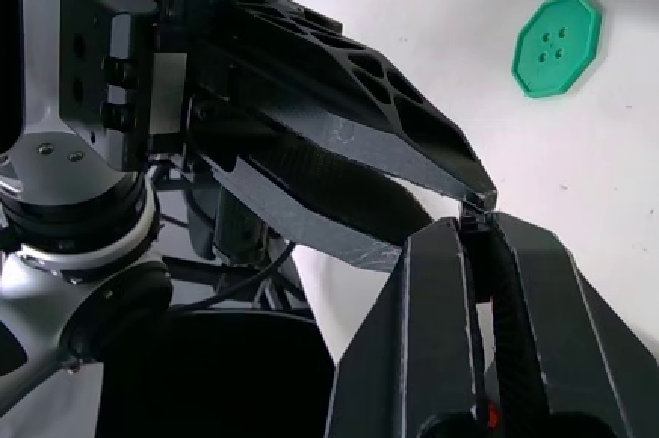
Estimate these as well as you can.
Find the true width of the flat green disc. [millimetres] Digits only. -> 46
Estimate the distance between the camera and the flat green disc. [millimetres] Digits only. -> 253
